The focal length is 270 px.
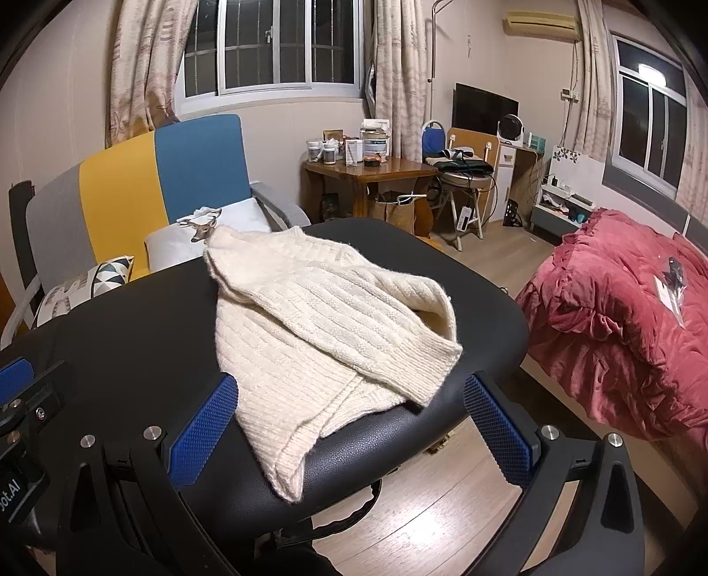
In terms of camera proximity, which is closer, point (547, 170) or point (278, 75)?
point (278, 75)

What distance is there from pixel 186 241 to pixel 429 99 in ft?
5.689

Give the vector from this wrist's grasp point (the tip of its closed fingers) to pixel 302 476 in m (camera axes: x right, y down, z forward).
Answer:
(-0.045, 0.127, 0.077)

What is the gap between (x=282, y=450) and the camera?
0.202m

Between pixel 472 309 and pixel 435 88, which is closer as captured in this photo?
pixel 472 309

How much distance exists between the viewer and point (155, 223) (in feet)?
2.871

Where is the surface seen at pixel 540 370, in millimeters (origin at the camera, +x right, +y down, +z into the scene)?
(614, 238, 693)

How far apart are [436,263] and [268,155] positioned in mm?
1222

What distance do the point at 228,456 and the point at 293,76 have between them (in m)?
1.741

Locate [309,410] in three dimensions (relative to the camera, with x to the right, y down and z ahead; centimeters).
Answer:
(-4.0, 10.9, 24.3)

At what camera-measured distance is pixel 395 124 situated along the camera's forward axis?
141.5 centimetres

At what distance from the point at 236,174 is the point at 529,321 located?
4.045 ft

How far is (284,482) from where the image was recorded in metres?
0.188

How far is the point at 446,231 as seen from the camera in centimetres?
185.5

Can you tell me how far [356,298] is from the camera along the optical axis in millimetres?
352

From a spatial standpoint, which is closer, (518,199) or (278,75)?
(278,75)

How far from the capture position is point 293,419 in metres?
0.228

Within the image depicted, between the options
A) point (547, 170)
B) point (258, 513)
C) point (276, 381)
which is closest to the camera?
point (258, 513)

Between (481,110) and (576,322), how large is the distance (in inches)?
85.78

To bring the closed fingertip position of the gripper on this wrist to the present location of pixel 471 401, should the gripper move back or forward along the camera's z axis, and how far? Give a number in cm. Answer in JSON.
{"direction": "back", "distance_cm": 3.3}

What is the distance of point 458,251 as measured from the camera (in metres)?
1.713

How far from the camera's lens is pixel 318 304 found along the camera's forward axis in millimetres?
352

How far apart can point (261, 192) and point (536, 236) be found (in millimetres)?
2302

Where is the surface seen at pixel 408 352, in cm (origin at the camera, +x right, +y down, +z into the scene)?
(6.5, 6.2, 29.5)

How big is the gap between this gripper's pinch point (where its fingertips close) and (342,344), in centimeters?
18.1

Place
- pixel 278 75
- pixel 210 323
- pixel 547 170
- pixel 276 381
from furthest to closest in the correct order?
pixel 547 170 → pixel 278 75 → pixel 210 323 → pixel 276 381

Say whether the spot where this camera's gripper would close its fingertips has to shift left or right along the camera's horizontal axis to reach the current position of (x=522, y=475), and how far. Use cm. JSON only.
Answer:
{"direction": "right", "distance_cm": 4.9}
